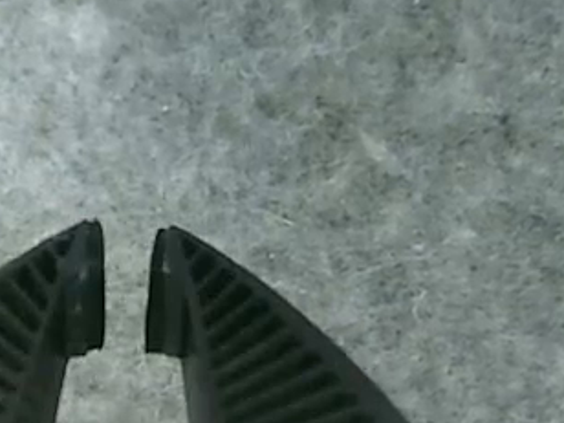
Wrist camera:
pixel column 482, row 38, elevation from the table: 0 mm
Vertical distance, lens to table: 145 mm
